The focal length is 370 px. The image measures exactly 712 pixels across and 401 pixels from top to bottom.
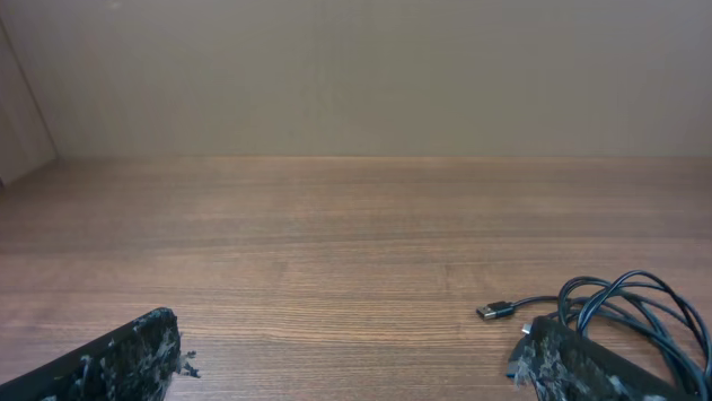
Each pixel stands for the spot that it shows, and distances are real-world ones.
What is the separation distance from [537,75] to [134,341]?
2.037 feet

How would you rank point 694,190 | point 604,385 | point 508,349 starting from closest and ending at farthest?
point 604,385 → point 508,349 → point 694,190

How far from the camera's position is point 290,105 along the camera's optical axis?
0.60 m

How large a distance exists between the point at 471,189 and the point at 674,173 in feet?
1.08

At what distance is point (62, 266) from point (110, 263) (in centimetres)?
4.9

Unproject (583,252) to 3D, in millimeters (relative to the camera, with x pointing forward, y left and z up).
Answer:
(391, -247, -56)

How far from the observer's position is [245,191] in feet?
1.73

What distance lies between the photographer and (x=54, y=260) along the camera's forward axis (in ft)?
1.30

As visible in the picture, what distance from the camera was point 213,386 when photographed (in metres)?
0.27

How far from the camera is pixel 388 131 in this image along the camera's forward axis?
24.15 inches

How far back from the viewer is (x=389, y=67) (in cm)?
56.0

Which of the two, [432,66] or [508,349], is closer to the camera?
[508,349]

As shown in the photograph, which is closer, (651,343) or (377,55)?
(651,343)

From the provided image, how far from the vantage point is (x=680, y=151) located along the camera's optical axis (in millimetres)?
610

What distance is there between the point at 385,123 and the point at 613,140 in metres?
0.38

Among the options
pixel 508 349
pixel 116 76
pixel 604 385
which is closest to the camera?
pixel 604 385

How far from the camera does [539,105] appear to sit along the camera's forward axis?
0.58 metres

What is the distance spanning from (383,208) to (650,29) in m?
0.47

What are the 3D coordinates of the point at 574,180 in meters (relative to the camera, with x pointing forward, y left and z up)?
(0.536, -0.324, 0.030)

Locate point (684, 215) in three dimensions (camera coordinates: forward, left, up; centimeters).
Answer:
(45.0, -41.1, -1.8)

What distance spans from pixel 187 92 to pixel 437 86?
0.40 m

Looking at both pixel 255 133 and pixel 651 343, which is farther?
pixel 255 133

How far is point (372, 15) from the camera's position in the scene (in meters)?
0.52
